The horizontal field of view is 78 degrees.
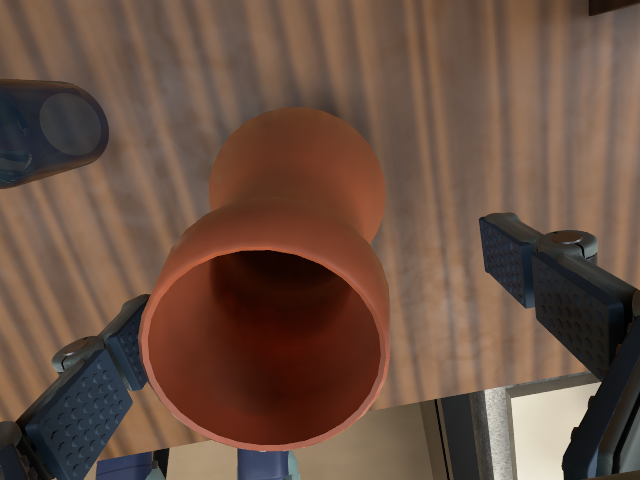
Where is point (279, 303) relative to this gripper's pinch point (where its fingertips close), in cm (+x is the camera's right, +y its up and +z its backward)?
(-2.4, -2.0, -6.8)

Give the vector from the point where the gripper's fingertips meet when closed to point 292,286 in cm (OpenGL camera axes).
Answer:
(-1.9, -1.6, -11.6)

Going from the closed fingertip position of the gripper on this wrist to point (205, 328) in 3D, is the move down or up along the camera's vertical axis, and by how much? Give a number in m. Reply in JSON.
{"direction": "down", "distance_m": 0.021}

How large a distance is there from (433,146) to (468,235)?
0.09m

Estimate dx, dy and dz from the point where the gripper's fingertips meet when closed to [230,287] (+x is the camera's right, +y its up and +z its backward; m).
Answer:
(-0.048, -0.008, -0.047)

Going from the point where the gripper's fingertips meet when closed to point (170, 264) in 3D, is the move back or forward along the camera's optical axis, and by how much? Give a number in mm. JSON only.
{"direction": "back", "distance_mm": 47}

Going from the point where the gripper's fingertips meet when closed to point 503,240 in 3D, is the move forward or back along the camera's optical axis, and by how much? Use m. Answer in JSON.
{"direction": "back", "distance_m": 0.029}

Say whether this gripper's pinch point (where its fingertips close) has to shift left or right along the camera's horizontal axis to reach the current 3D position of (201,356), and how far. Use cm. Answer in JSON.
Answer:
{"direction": "left", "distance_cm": 4.9}

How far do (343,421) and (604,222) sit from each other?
36.1cm

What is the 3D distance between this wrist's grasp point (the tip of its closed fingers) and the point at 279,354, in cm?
4.1

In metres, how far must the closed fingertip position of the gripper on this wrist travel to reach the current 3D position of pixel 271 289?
0.10

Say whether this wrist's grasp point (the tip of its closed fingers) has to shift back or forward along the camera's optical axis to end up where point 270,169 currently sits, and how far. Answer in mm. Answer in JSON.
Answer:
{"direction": "forward", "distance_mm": 39}

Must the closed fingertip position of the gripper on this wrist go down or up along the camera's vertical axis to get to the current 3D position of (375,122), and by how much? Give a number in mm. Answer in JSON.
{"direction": "up", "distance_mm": 119}

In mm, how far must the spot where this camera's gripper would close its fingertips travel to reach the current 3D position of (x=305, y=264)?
180

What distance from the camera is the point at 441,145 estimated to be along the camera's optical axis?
34.9 cm

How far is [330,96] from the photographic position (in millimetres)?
335

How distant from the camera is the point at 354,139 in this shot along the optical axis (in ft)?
0.92

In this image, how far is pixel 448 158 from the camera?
0.35 meters

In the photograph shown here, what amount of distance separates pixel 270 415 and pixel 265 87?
26.5cm

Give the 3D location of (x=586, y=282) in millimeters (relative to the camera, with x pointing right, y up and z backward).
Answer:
(68, -11, -101)
